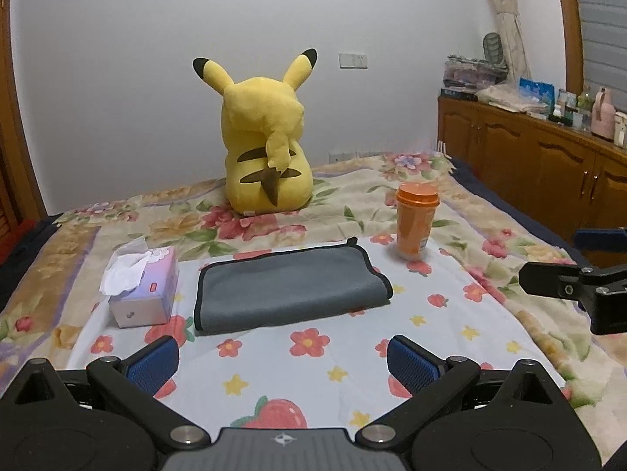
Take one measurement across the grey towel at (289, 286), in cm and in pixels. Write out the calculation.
Actual size ≈ 30.1 cm
Opposite edges: (196, 304), (375, 270)
Size in the image = sqrt((375 - 196)^2 + (304 - 270)^2) = 182 px
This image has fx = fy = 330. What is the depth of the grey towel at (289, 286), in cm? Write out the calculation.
Depth = focal length * actual size / size in the image = 330 * 30.1 / 182 = 54.6 cm
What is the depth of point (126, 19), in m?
1.189
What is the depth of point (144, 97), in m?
1.456
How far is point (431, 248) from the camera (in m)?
0.621
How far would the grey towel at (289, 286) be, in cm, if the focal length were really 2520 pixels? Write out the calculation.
Depth = focal length * actual size / size in the image = 2520 * 30.1 / 182 = 416.8 cm
